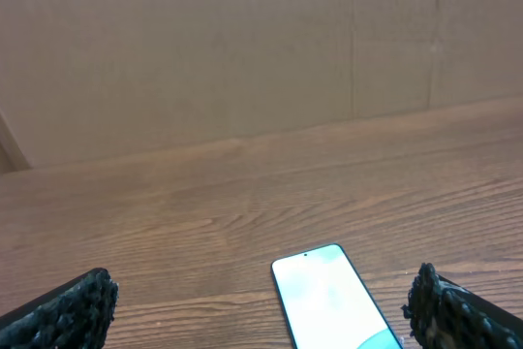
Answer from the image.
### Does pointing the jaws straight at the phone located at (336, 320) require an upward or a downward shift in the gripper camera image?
down

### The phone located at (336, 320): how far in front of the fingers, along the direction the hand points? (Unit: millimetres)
105 millimeters

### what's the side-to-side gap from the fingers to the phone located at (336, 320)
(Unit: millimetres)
56 millimeters to the right

